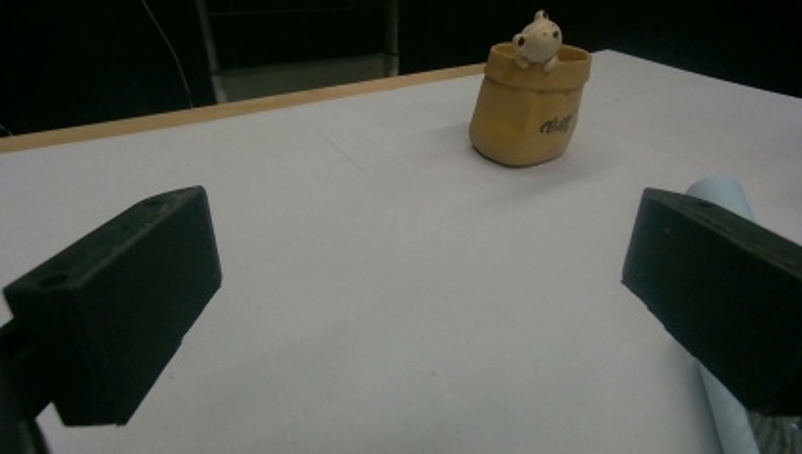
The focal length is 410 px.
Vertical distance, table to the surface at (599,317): 0.0 centimetres.
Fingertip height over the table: 8.8 centimetres.
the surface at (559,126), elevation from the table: 3.2 centimetres.
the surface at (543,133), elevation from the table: 2.9 centimetres.
